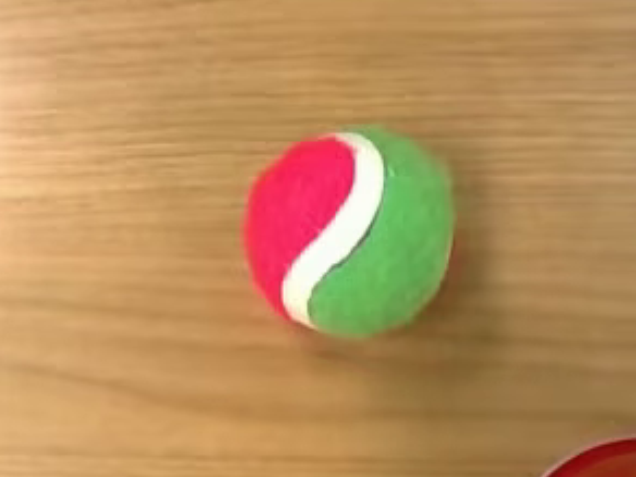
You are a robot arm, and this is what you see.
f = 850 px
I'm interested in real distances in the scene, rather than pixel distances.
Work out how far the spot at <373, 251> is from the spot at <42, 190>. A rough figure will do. 5 in
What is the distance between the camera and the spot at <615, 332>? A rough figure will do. 12 in
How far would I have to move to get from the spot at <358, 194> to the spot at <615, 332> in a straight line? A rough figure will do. 5 in
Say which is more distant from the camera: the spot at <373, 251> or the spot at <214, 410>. the spot at <214, 410>
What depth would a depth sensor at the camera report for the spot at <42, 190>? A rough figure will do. 12 in
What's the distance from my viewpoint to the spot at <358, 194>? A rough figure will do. 10 in
